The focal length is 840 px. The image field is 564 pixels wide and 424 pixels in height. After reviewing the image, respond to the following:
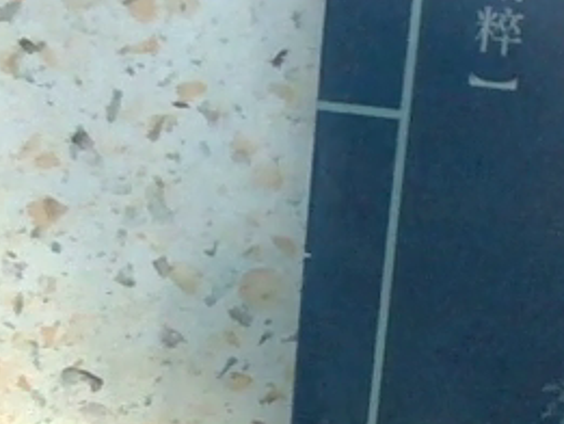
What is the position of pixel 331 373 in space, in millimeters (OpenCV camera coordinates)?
(6, 18, 92)

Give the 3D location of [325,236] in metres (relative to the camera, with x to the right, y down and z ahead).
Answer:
(0.005, 0.003, 0.090)

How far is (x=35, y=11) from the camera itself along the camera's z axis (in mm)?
94

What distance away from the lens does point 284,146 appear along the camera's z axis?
94 millimetres

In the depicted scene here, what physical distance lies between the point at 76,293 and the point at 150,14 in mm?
32

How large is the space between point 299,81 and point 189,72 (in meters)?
0.012

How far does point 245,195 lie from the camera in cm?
9.5

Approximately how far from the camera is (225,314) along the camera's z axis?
9.8 centimetres

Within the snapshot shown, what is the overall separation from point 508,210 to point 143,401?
0.156 ft

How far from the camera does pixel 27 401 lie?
0.103 meters

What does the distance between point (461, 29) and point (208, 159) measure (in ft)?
0.102

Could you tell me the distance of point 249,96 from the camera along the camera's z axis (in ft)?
0.306

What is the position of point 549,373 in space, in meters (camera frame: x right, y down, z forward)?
(0.029, 0.017, 0.087)

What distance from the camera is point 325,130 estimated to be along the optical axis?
88mm

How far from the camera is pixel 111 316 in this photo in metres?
0.100

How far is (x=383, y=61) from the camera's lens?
85 mm
